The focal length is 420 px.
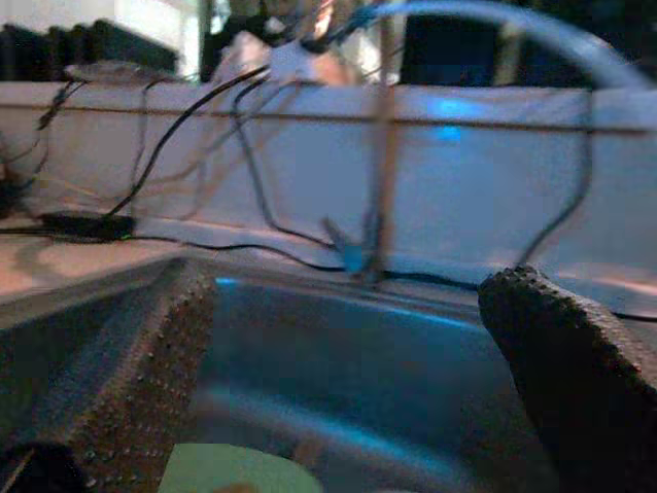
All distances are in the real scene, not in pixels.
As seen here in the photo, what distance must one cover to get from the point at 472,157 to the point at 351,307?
213 millimetres

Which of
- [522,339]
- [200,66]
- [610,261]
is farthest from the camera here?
[200,66]

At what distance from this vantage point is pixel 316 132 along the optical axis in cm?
51.6

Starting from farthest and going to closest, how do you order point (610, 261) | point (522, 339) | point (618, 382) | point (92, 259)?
1. point (92, 259)
2. point (610, 261)
3. point (522, 339)
4. point (618, 382)

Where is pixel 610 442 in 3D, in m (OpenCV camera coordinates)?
(0.043, 0.030, 0.064)

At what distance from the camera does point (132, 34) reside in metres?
0.731

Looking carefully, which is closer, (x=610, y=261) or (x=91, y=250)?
(x=610, y=261)

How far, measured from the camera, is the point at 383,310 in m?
0.447

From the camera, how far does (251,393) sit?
1.701 ft

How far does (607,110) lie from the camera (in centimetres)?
39.4

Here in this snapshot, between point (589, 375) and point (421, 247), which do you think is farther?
point (421, 247)

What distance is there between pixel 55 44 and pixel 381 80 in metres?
0.654

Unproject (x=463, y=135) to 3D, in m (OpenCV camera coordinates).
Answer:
(0.149, -0.122, 0.458)

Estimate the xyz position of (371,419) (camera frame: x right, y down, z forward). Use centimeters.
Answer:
(4.8, 19.5, 47.2)

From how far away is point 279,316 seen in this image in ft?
1.628

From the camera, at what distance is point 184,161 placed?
0.605 metres

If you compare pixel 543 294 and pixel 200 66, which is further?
pixel 200 66

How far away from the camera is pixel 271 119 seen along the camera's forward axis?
0.530m

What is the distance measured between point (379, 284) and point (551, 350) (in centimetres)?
42.5

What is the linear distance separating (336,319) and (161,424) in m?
0.405

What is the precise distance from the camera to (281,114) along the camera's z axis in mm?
522

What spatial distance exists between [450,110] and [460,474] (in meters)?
0.374

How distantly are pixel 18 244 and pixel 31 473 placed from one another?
640 mm
